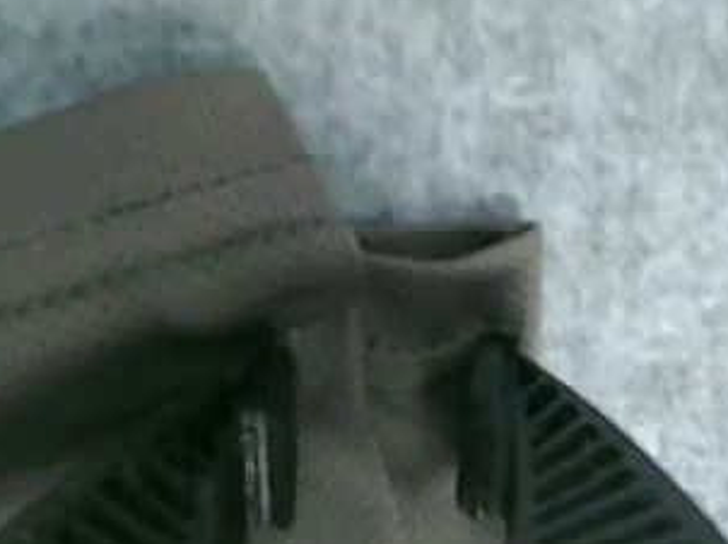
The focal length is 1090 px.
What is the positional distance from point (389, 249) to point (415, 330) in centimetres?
1.0

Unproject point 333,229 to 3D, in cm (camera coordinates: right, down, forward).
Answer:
(-0.3, -0.4, 11.6)

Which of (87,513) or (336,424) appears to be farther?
(336,424)

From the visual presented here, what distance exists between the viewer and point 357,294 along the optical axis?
4.70 inches

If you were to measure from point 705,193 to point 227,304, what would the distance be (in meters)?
0.05

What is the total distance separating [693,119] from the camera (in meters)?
0.12

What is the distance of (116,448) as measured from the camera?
10.6cm

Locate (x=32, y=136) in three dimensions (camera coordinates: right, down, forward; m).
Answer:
(-0.035, -0.014, 0.116)

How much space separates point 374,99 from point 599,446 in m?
0.04

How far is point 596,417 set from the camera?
0.11m

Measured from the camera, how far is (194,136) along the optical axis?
11.5 centimetres

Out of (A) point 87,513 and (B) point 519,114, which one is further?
(B) point 519,114

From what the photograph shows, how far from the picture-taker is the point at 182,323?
117mm

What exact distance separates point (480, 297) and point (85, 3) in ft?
0.17

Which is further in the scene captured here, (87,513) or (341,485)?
(341,485)

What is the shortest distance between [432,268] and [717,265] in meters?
0.03

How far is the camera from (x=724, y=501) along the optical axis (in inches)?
5.15

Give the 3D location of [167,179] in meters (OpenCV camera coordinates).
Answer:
(-0.021, -0.010, 0.115)

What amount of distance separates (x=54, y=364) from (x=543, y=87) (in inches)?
2.35

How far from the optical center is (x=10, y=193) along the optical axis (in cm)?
11.5

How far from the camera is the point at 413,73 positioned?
0.12 metres
